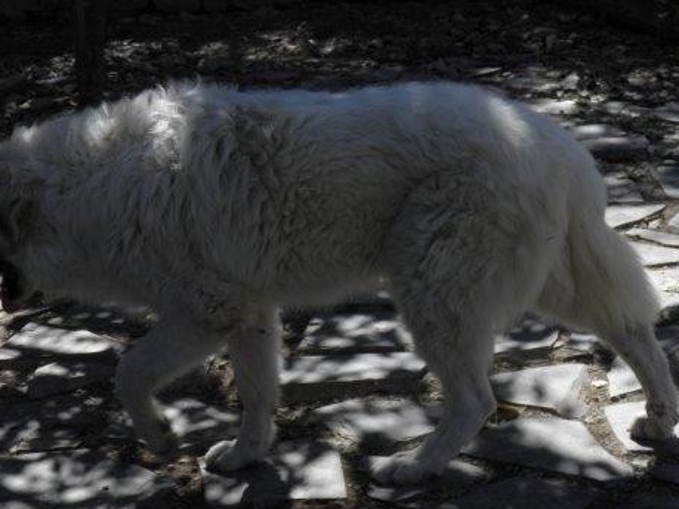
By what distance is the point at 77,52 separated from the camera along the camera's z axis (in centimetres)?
909

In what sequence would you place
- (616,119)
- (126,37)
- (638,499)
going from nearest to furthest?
1. (638,499)
2. (616,119)
3. (126,37)

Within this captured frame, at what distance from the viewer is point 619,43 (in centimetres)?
1056

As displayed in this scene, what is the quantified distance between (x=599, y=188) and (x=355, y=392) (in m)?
1.35

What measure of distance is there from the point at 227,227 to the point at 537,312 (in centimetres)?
121

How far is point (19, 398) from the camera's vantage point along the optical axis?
506cm

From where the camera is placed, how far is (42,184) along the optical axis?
179 inches

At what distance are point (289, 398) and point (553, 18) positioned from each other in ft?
24.9

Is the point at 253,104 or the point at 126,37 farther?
the point at 126,37

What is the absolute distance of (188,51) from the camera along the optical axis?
11.1 meters

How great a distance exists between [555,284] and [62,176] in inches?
74.0

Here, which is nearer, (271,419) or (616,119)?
(271,419)

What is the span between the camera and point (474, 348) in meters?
4.18

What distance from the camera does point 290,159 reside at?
14.3 ft

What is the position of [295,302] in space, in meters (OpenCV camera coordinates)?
(-0.17, 0.18, 4.58)

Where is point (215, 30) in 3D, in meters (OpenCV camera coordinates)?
(-1.23, -2.22, 11.90)

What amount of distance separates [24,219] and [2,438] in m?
0.87

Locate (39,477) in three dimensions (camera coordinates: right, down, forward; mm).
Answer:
(-1094, 811, 4370)

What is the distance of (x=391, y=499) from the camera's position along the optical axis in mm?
4114

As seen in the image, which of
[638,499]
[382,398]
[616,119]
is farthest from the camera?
[616,119]

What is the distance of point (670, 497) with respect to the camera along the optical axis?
3965mm

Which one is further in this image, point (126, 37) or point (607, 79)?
point (126, 37)

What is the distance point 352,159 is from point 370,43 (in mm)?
6979
